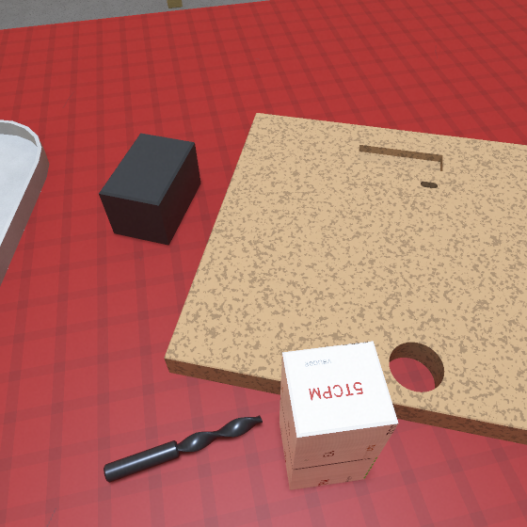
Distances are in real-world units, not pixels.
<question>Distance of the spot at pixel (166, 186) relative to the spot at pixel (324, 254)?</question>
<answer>Roughly 3.3 inches.</answer>
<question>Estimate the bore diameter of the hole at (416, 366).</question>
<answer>Roughly 0.9 inches.</answer>
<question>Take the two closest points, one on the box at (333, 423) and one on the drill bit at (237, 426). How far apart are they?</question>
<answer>Roughly 0.3 inches.</answer>
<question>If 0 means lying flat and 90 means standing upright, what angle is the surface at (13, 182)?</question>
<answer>Roughly 0°.</answer>
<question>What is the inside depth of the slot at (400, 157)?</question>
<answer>Roughly 0.2 inches.</answer>
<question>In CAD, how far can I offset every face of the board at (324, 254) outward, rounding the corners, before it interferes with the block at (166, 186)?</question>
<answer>Roughly 0.8 inches.</answer>
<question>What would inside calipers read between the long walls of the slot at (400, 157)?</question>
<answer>Roughly 0.6 inches.</answer>
